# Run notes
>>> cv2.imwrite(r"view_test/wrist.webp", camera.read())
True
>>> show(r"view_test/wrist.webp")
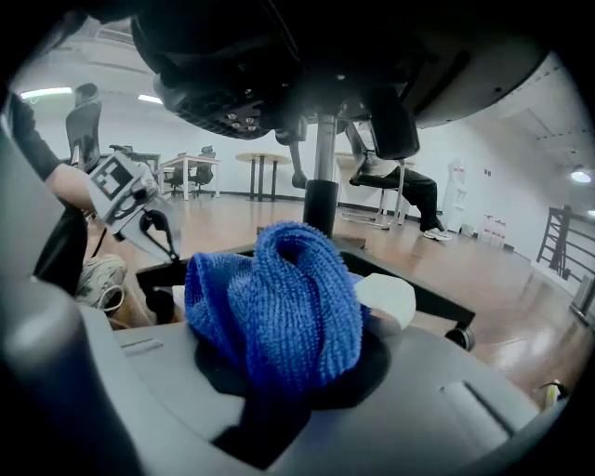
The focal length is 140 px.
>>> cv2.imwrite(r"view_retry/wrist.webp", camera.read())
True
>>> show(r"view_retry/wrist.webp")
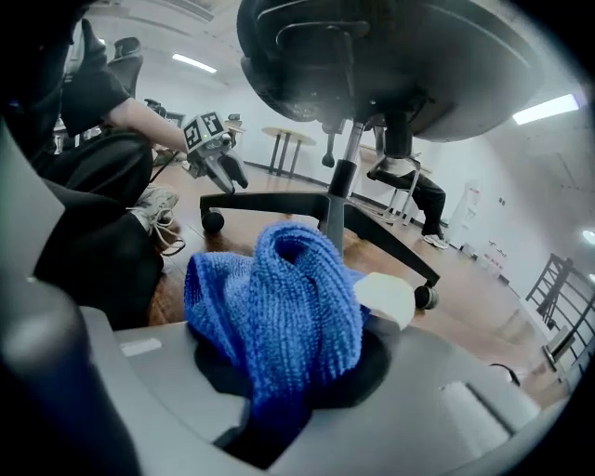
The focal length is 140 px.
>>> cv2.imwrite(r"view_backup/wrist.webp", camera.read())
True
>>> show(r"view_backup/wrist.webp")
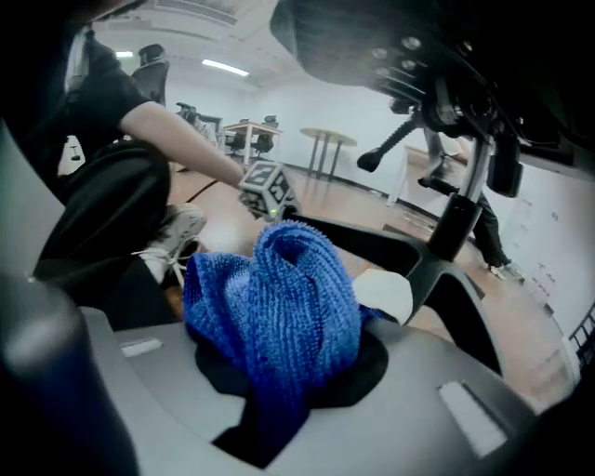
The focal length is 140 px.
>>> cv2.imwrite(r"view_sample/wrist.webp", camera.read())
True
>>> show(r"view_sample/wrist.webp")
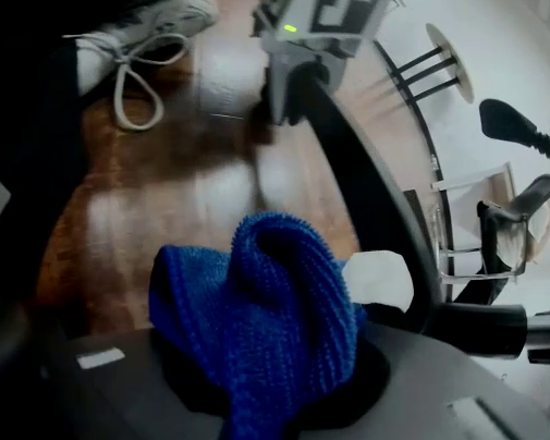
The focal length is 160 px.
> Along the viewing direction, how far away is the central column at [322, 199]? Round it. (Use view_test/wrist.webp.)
0.19 m
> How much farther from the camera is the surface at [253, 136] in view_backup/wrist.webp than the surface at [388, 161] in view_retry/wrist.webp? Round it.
1.81 m
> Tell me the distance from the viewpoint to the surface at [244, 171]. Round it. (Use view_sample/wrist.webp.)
0.21 m
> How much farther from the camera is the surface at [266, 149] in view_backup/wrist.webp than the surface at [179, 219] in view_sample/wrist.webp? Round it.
2.76 m
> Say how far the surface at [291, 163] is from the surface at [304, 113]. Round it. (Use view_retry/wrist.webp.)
2.60 m
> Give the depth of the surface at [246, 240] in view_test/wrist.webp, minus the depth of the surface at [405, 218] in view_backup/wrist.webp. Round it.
-0.49 m
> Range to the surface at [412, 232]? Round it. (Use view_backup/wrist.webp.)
0.83 m
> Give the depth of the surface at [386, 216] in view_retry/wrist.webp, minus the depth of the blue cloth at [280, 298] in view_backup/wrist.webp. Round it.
1.51 m
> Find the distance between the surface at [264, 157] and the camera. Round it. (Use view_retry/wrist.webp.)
2.84 m
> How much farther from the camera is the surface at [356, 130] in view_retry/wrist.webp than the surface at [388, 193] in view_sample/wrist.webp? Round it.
0.15 m
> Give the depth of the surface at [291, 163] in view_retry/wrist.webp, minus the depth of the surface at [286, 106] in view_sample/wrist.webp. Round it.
2.49 m
